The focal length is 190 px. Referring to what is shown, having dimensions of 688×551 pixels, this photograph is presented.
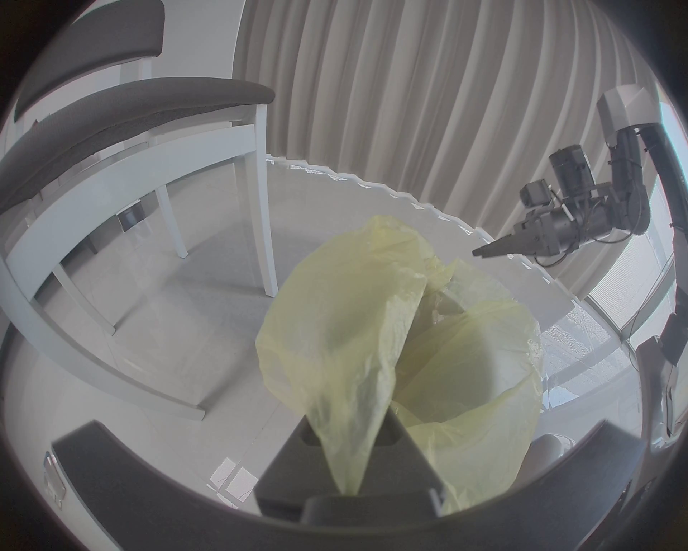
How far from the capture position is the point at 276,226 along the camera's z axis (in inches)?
27.62

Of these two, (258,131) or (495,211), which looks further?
(495,211)

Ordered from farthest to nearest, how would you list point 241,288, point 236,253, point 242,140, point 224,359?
point 236,253
point 241,288
point 224,359
point 242,140

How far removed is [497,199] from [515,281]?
527 millimetres

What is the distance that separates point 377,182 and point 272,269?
1.119 m

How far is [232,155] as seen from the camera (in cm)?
18.8

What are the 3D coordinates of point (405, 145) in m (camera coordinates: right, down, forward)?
(0.382, -0.817, 0.982)

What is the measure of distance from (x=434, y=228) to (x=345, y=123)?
2.900 feet

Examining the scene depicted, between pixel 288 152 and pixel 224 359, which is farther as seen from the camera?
pixel 288 152

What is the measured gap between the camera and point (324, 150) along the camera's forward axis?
4.059 ft

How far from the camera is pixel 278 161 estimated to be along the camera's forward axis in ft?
4.564

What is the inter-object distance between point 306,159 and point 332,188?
0.527 metres

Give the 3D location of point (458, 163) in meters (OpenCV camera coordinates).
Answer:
(0.682, -0.671, 0.896)

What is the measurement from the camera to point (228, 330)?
38.2cm

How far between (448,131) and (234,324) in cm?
133.1

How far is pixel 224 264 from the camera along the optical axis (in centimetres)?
51.6

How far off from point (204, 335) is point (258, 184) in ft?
1.164

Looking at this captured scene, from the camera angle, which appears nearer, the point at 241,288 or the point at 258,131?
the point at 258,131

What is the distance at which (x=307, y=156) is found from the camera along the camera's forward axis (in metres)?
1.299

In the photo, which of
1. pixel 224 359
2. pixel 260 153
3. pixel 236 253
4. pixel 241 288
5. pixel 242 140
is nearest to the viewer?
pixel 242 140

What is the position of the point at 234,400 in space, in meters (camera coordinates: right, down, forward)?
(-0.214, 0.241, 0.286)

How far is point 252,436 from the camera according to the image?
249 mm

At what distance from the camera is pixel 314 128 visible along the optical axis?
1114mm
